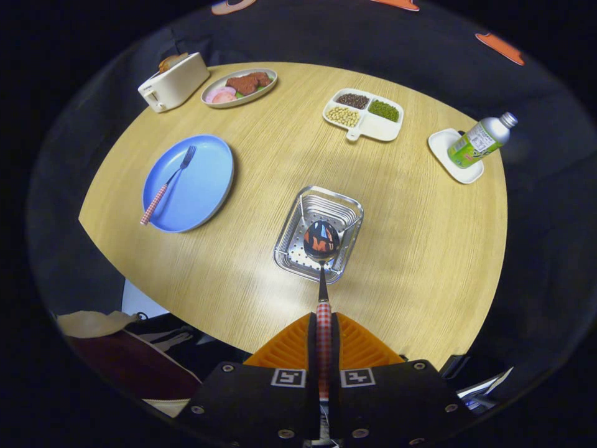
Report the point-to-point distance between the round wooden table at (406,249) and the blue plate at (201,193). Report lengths in cm. Roughly is fine. Tell me briefly.
About 36 centimeters apart.
Could you estimate how much farther the fork at (170,180) is from the camera than point (251,326) in cm? Roughly is fine. Tell me briefly.
by 4 centimeters
Estimate depth: the round wooden table at (406,249). Report lengths in cm. Roughly is fine. Tell me briefly.
Its depth is about 28 centimeters.
how much deeper in the frame is point (458,200) than point (313,321)
Report lengths in cm. Roughly is fine. Tell me briefly.
17 centimeters behind.
How far is the blue plate at (201,193) from me, looking through this camera in cm? Roughly is fine. Tell me briefly.
Estimated at 32 centimeters.
How far from the camera would you say point (193,115) is in cm? Roughly is fine. Tell me briefly.
Point (193,115) sits about 39 centimeters away.
Distance of point (488,192) from the lens in cm? Roughly is fine. Tell me briefly.
It's roughly 29 centimeters from the lens.
